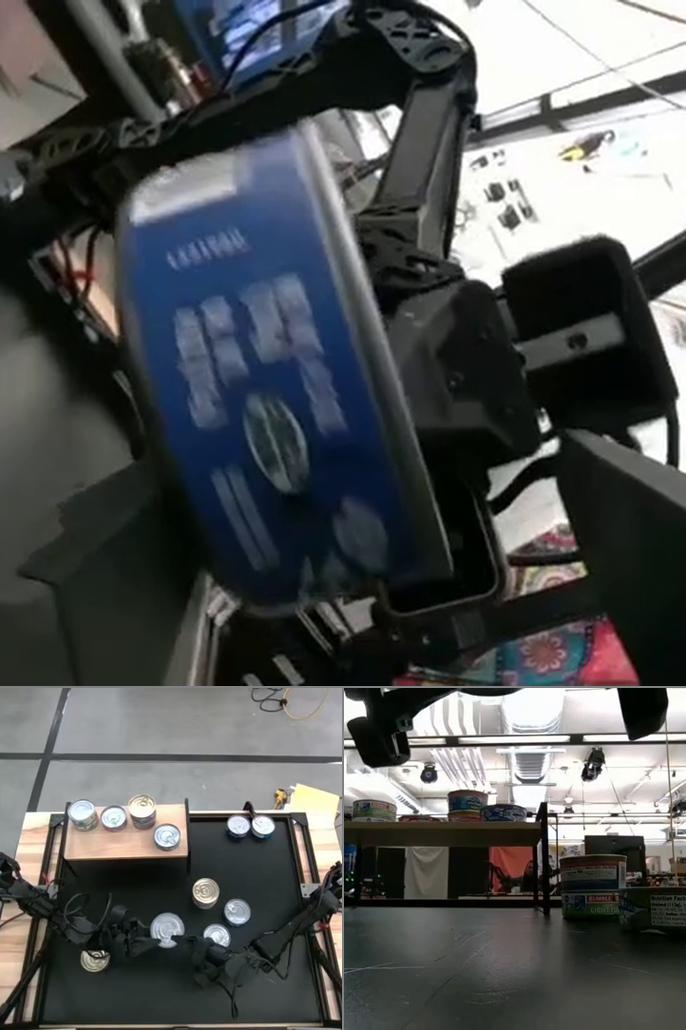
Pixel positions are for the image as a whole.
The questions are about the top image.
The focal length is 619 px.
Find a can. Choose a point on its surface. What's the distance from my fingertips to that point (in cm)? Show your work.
Where the fingertips would meet: pixel (390, 456), depth ≈ 11.0 cm
Can: pixel (271, 381), depth ≈ 7.8 cm
Ahead = object depth - fingertip depth = 7.8 - 11.0 = -3.2 cm
Right of the fingertips ≈ -1.8 cm
Down from the fingertips ≈ -1.5 cm
Total distance = sqrt(ahead^2 + right^2 + down^2) = sqrt((-3.2)^2 + (-1.8)^2 + (-1.5)^2) = 4.0 cm
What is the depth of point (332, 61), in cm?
47.2
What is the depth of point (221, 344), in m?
0.080
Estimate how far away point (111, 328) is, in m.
0.608
